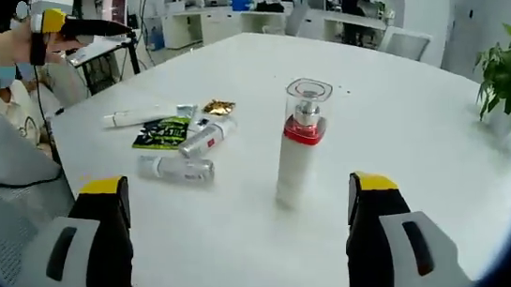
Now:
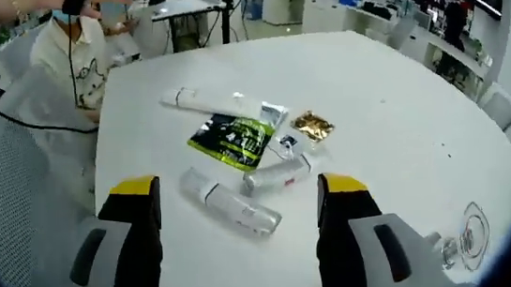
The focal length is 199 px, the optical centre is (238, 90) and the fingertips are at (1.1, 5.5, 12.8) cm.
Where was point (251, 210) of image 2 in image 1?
[191, 166]
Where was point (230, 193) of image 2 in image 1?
[173, 159]
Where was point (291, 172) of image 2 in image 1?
[209, 135]
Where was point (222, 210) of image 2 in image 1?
[171, 172]
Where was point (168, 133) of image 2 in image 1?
[116, 146]
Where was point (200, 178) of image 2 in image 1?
[149, 159]
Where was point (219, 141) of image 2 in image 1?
[154, 137]
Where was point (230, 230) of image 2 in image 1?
[181, 186]
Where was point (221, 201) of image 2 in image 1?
[169, 166]
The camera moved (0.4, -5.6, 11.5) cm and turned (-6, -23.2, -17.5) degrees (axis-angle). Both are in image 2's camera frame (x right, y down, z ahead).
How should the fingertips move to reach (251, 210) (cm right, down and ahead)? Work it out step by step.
Same point in image 1: (191, 166)
Lens distortion: too large to triangulate
Depth ≈ 18.0 cm
Right of the camera ≈ 1.4 cm
Down from the camera ≈ 12.5 cm
Offset = (right, down, depth) - fingertips = (1.4, 12.5, 18.0) - (1.1, 5.5, 12.8) = (0.3, 7.0, 5.2) cm
Between the fingers? no
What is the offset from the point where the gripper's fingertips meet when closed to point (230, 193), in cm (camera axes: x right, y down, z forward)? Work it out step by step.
Same point in image 1: (173, 159)
Lens distortion: too large to triangulate
Depth ≈ 19.9 cm
Right of the camera ≈ -0.9 cm
Down from the camera ≈ 11.4 cm
Offset = (right, down, depth) - fingertips = (-0.9, 11.4, 19.9) - (1.1, 5.5, 12.8) = (-2.0, 5.9, 7.1) cm
Between the fingers? no
